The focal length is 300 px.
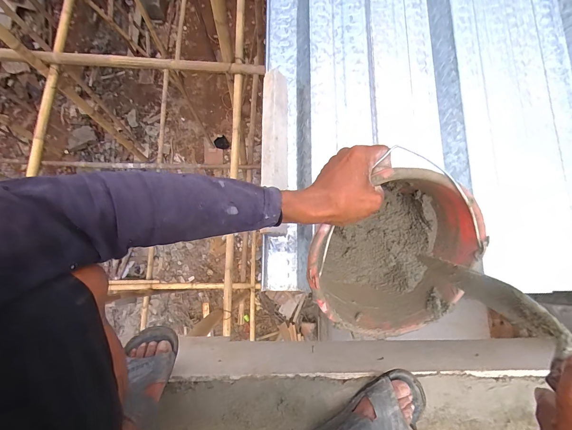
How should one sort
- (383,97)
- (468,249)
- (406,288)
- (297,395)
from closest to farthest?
(468,249)
(406,288)
(297,395)
(383,97)

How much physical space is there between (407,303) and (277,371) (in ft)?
0.94

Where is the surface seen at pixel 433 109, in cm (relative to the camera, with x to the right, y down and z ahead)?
(34.5, -24.7, 69.4)

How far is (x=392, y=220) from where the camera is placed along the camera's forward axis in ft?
1.69

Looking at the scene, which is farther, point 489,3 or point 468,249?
point 489,3

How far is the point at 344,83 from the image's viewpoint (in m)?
0.65

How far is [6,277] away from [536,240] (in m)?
0.86

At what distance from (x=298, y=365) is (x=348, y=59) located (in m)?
0.67

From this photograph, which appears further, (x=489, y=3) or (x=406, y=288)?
(x=489, y=3)

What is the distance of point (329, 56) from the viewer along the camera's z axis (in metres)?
0.66

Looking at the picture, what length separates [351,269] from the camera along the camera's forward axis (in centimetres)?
51.8

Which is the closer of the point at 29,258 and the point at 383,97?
the point at 29,258

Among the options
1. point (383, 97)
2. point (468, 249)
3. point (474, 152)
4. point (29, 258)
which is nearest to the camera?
point (29, 258)

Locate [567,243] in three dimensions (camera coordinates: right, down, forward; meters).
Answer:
(0.601, 0.060, 0.631)

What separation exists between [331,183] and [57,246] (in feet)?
0.85

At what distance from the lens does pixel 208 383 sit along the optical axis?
22.23 inches

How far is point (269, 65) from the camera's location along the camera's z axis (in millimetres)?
675

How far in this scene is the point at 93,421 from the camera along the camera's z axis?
0.29 metres

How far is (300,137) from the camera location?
659mm

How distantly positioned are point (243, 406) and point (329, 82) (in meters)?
0.68

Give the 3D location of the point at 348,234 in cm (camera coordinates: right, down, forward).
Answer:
(11.0, 3.4, 51.8)

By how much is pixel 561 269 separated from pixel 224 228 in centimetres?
72.7

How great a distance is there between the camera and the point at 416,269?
19.27 inches
